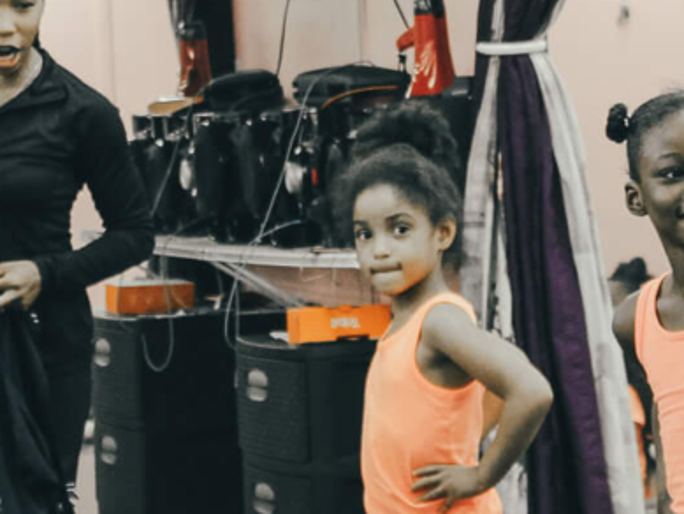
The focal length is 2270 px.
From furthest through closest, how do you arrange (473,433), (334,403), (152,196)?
(152,196), (334,403), (473,433)

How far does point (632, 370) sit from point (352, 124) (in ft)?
2.55

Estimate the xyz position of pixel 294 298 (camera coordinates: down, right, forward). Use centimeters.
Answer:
(9, -10, 494)

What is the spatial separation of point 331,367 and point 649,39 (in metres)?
1.23

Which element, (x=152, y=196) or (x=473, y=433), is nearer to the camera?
(x=473, y=433)

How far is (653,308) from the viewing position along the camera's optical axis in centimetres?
295

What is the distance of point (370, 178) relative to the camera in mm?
3478

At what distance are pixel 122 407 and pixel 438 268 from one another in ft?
4.98

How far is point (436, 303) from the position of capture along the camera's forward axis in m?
3.42

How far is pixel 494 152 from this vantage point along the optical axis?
4.27 m

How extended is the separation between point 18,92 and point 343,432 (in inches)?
42.3

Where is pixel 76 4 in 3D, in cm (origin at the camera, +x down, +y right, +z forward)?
(-51, -52, 472)

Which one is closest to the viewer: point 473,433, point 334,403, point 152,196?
point 473,433

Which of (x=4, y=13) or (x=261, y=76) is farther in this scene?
(x=261, y=76)

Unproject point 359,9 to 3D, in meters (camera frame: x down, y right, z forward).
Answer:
(-0.56, 0.04, 5.25)

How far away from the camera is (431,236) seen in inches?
136

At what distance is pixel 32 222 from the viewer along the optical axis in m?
3.64

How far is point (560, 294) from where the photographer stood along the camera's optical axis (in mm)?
4212

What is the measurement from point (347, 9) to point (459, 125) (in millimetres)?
728

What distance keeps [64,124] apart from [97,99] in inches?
3.6

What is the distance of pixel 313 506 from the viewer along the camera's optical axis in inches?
173

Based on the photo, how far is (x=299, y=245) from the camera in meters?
4.88

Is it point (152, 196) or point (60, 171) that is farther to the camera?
point (152, 196)
